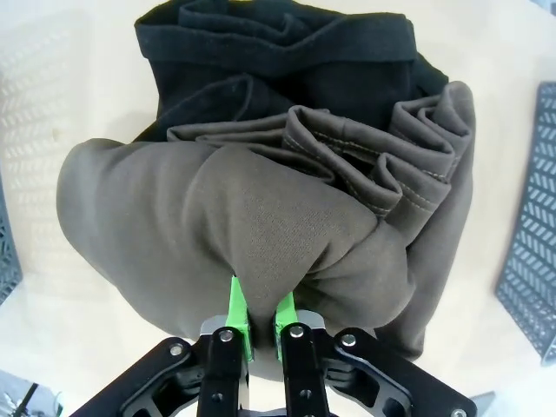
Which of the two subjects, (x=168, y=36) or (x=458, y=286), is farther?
(x=458, y=286)

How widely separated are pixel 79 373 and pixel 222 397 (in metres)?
0.447

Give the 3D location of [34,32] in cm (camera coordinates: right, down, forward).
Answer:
(-25.1, -18.9, 21.1)

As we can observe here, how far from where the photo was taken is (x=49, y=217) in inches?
11.09

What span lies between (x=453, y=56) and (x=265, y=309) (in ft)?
0.916

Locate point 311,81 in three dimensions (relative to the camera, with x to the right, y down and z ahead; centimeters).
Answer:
(1.9, -7.9, 17.2)

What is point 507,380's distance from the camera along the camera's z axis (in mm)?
414

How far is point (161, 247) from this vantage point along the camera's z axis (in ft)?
0.437

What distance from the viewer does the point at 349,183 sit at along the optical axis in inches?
5.72

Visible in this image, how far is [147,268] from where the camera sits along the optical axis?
141mm

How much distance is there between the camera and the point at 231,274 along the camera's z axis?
13.1 cm

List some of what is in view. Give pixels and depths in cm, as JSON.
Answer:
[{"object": "dark brown garment", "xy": [261, 209], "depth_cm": 11.6}, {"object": "desk", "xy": [79, 382], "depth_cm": 37.4}, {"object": "black garment", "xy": [261, 70], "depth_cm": 16.7}]

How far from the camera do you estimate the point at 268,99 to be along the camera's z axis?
0.566 ft

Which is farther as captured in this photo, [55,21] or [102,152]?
[55,21]

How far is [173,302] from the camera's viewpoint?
148 mm

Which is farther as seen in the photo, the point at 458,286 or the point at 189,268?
the point at 458,286

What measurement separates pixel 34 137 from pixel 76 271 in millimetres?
156

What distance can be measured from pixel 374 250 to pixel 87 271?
31.3 centimetres
